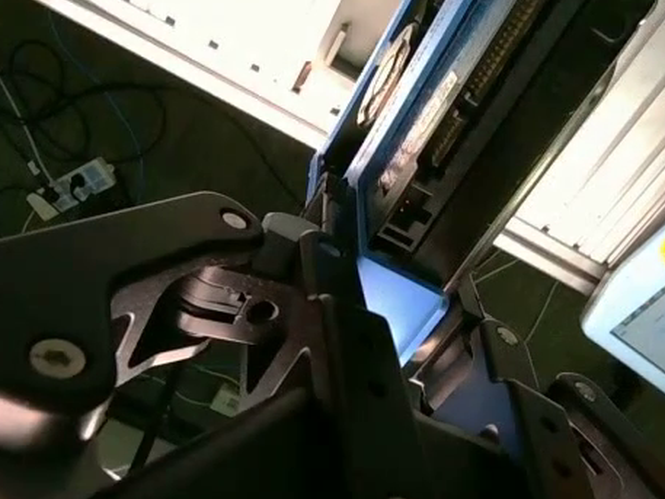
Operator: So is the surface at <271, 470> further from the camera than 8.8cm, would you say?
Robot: no
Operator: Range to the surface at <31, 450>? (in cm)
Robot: 6.4cm
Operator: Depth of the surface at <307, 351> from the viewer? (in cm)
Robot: 9.3cm
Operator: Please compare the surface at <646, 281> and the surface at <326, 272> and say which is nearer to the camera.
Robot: the surface at <326, 272>
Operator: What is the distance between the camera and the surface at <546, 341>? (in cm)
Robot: 169.6cm
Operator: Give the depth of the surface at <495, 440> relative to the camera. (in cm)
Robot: 9.7cm
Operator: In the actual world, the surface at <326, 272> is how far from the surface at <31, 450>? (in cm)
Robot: 5.7cm
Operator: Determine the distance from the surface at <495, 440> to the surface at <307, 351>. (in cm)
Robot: 3.6cm
